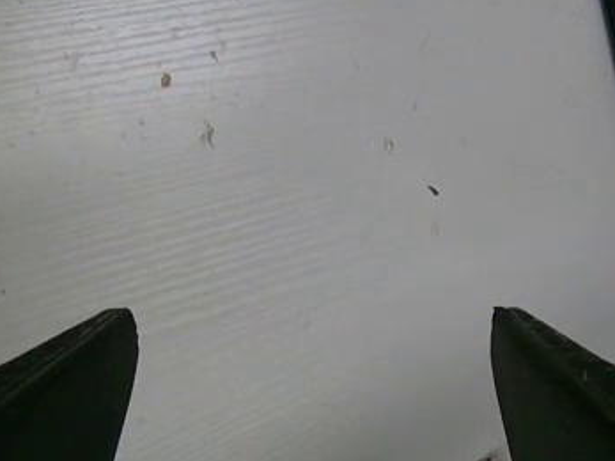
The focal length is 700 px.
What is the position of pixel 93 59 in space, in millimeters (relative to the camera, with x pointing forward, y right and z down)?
(267, -81, -65)

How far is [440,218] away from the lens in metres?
0.339

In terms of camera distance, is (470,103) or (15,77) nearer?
(15,77)

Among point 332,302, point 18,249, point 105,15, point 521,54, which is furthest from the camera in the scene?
point 521,54

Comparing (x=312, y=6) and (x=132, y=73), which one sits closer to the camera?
(x=132, y=73)

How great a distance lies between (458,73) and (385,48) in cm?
4.6

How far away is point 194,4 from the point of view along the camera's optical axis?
0.289 metres

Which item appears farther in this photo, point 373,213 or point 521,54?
point 521,54

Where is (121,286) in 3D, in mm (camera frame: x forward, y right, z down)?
(261, -69, 21)

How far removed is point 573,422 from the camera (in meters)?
0.096

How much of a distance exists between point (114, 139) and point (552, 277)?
239 mm

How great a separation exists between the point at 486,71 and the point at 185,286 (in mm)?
200

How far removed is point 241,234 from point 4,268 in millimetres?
90

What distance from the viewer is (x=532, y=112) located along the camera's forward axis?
1.245 ft

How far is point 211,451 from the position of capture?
10.62 inches

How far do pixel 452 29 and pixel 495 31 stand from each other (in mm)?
31

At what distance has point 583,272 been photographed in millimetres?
384

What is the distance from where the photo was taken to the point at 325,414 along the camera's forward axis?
11.63 inches

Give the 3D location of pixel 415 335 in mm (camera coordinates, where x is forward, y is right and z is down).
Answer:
(323, 51, 50)

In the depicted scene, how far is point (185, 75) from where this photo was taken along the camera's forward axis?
28.4 cm

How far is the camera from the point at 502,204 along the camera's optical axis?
36.0 cm

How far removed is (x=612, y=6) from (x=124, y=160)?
1.043ft

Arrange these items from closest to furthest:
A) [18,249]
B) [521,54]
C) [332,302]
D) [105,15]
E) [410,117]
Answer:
1. [18,249]
2. [105,15]
3. [332,302]
4. [410,117]
5. [521,54]
